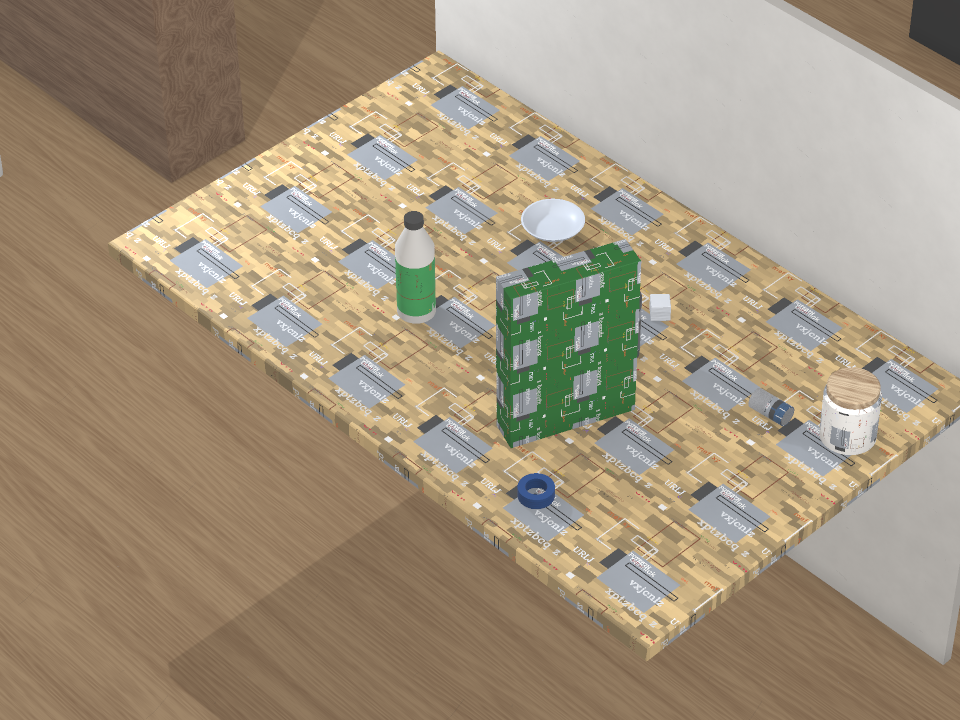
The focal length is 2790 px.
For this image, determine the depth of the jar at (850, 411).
13.2 ft
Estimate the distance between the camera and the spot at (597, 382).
13.4 ft
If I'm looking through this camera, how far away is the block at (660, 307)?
14.0 ft
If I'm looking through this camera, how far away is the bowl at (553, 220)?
14.7 ft
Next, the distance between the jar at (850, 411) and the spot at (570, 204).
2.2 ft
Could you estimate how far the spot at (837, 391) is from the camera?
13.2 ft
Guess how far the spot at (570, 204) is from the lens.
14.7 ft
